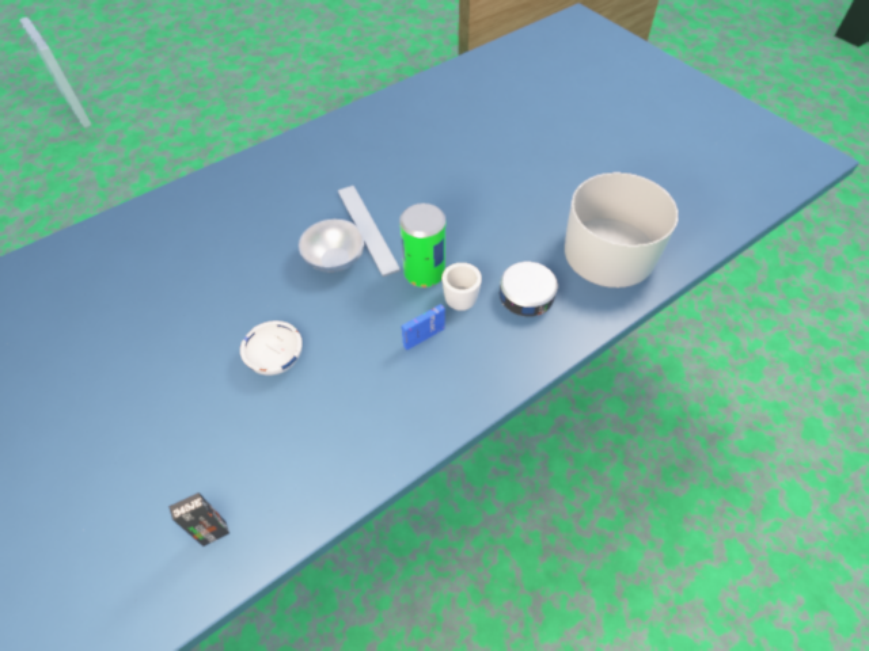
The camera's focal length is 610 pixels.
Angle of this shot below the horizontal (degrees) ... 55
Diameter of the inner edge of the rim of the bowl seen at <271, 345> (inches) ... 3.0
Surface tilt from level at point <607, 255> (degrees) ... 89
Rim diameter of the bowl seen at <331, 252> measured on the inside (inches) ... 3.8
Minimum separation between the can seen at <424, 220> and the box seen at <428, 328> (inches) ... 2.8
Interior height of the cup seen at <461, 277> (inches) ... 1.7
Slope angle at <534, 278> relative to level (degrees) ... 0
